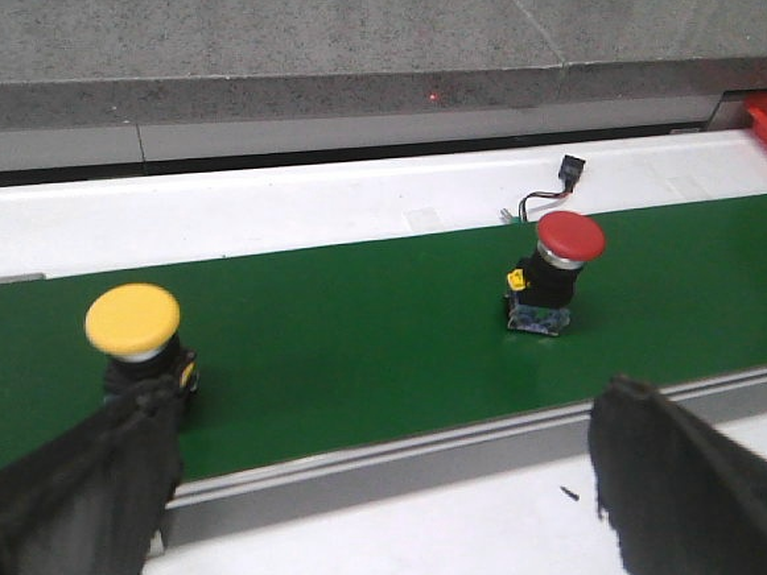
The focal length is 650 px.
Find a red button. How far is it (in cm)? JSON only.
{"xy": [568, 234], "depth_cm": 35.5}
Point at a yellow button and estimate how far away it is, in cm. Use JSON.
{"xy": [133, 317], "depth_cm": 27.1}
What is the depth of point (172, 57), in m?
0.518
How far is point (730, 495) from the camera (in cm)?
7.4
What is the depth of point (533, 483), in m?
0.410
